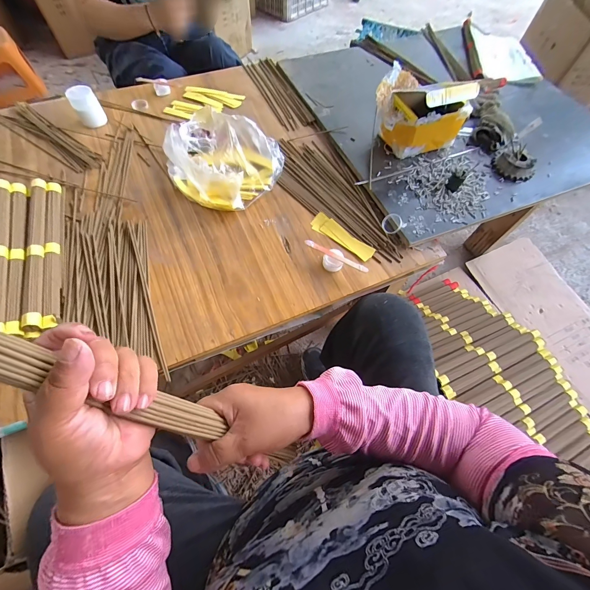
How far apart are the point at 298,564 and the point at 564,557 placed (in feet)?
0.540

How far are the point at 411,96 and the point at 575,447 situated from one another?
905 millimetres

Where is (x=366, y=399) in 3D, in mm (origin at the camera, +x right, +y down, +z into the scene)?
(70, 102, 283)

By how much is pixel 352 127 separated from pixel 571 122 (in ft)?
1.906

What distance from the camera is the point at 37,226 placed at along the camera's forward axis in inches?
20.18

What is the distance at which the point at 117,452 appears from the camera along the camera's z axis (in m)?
0.199

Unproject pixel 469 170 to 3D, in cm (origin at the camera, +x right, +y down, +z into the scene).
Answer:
(38.5, -27.4, 63.8)

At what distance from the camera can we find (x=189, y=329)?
467 millimetres

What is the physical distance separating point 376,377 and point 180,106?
2.575 ft

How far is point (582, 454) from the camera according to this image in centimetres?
70.5

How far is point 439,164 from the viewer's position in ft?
2.110

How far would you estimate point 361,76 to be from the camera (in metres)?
0.797

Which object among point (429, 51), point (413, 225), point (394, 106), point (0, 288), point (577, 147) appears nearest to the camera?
point (0, 288)

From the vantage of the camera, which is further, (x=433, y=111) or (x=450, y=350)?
(x=450, y=350)

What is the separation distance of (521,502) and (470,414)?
0.297ft

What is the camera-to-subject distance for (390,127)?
621mm

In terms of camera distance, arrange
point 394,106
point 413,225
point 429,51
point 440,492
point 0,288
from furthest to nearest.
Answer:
point 429,51, point 394,106, point 413,225, point 0,288, point 440,492

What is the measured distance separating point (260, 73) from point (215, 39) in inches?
7.17

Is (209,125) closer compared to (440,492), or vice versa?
(440,492)

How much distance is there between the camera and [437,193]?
1.963 ft

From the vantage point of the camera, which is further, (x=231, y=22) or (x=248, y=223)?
(x=231, y=22)

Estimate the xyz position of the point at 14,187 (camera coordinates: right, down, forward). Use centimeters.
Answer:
(-51.8, -19.8, 53.5)

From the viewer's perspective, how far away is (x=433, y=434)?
281 millimetres
